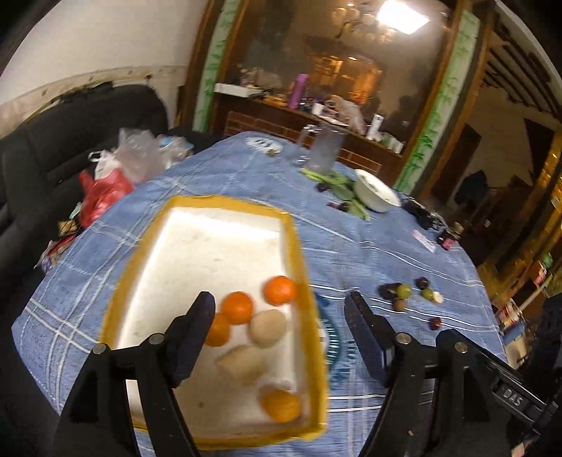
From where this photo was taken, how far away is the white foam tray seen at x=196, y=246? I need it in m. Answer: 0.276 meters.
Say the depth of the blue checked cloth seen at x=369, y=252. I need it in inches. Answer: 15.1 inches.
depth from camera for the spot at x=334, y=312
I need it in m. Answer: 0.259 meters.
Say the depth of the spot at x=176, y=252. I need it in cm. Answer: 25.7 centimeters.
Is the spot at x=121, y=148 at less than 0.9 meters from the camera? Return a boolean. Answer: True
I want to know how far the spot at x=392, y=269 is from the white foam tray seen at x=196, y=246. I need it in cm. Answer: 34.3 centimeters.
